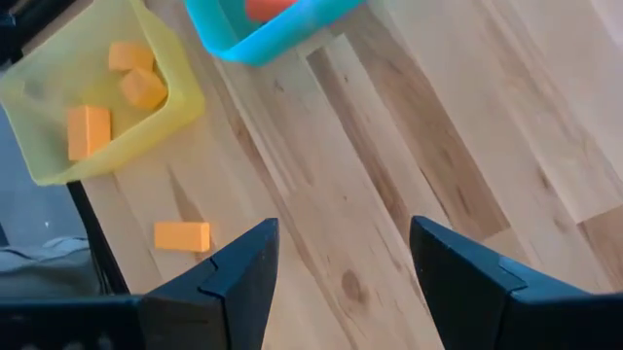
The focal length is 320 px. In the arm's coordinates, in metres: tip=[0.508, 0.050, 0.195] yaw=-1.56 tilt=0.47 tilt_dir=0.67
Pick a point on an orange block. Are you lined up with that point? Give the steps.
Orange block: at (180, 236)
Spot straight below the gripper: (390, 196)
Error right in the image ~ -0.220 m
Error up in the image ~ -0.047 m
Image right, in the arm's axes = (cos(yaw), sin(yaw)) = (cos(-1.56), sin(-1.56)) = (0.011, -1.000)
Image up, in the arm's axes = (-sin(yaw), cos(yaw)) = (1.000, 0.011)
Move = error right * image right + error up * image up = -0.220 * (0.011, -1.000) + (-0.047) * (1.000, 0.011) = (-0.049, 0.219) m
Target = tip + move = (0.508, 0.050) + (-0.049, 0.219) = (0.459, 0.269) m
Length of the move = sqrt((-0.049)**2 + 0.219**2) = 0.224 m
Lined up (within 0.02 m)? 0.224 >= 0.02, so no
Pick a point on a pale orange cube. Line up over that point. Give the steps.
Pale orange cube: at (143, 88)
Spot straight below the gripper: (390, 196)
Error right in the image ~ -0.249 m
Error up in the image ~ 0.111 m
Image right, in the arm's axes = (cos(yaw), sin(yaw)) = (cos(-1.56), sin(-1.56)) = (0.011, -1.000)
Image up, in the arm's axes = (-sin(yaw), cos(yaw)) = (1.000, 0.011)
Move = error right * image right + error up * image up = -0.249 * (0.011, -1.000) + 0.111 * (1.000, 0.011) = (0.108, 0.250) m
Target = tip + move = (0.508, 0.050) + (0.108, 0.250) = (0.616, 0.300) m
Length of the move = sqrt(0.108**2 + 0.250**2) = 0.272 m
Lined up to begin with (within 0.02 m)? 0.272 >= 0.02, so no
